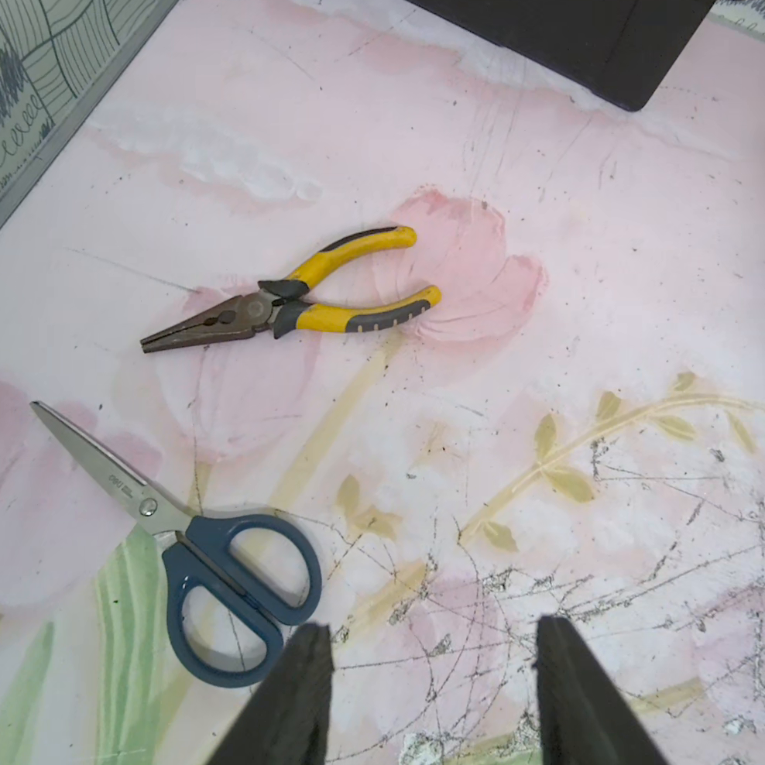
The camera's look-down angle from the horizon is 69 degrees.
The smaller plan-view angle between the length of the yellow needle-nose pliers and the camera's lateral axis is 14 degrees.
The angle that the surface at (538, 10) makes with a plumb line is 8 degrees.
